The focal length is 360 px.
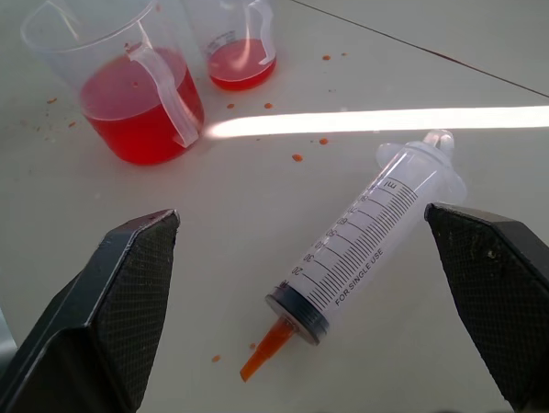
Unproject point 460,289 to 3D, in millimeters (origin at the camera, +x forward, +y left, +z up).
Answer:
(86, -44, -19)

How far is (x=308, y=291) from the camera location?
0.185 meters

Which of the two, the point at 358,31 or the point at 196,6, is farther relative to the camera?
the point at 358,31

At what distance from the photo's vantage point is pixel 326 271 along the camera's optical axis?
19.1 cm

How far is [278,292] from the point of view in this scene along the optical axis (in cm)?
18.9

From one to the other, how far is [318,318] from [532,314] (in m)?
0.126

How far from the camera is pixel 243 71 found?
32.0 cm

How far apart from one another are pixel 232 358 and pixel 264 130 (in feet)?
0.597

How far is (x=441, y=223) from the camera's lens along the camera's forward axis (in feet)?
0.315

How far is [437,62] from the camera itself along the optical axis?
0.329m

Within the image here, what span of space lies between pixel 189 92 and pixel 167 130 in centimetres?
3.5

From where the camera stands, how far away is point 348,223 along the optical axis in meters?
0.207

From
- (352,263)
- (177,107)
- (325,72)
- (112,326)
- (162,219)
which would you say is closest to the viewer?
(112,326)

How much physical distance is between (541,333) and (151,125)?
260mm

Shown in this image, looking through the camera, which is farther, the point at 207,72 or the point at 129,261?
the point at 207,72

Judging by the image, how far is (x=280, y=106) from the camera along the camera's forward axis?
32.0cm

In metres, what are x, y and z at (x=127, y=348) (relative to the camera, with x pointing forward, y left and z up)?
(0.065, 0.027, -0.026)

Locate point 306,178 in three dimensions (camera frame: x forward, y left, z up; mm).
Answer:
(266, -23, 20)

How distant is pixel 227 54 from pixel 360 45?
13.6 cm

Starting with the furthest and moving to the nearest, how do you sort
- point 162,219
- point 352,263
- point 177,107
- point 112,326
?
point 177,107, point 352,263, point 162,219, point 112,326

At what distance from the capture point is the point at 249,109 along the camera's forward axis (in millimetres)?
322

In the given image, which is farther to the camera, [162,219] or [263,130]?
[263,130]

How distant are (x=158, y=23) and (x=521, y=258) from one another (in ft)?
0.808
